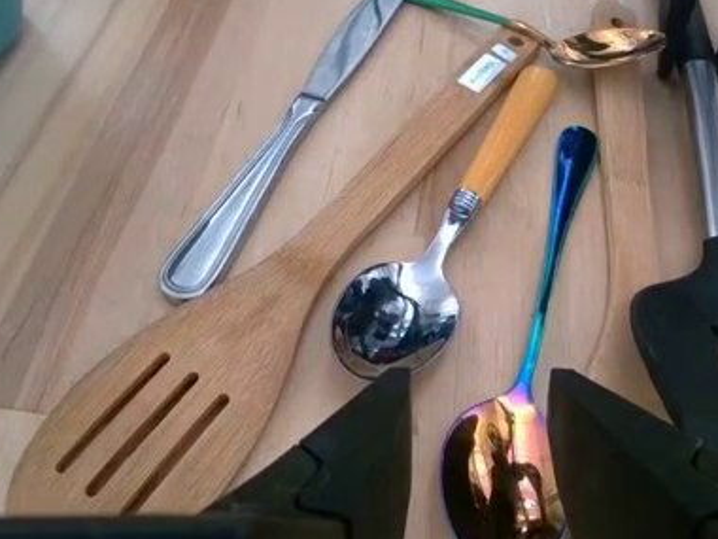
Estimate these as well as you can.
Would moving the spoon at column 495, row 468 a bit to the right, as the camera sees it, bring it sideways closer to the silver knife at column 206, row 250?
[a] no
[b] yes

a

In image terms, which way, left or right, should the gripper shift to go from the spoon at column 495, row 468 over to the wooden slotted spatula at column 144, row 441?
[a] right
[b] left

b

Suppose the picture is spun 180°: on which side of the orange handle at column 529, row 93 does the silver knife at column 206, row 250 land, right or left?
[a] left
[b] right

b

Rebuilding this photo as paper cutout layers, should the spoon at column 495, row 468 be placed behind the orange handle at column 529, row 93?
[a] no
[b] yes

a

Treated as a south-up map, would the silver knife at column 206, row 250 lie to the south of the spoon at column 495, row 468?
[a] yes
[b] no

a

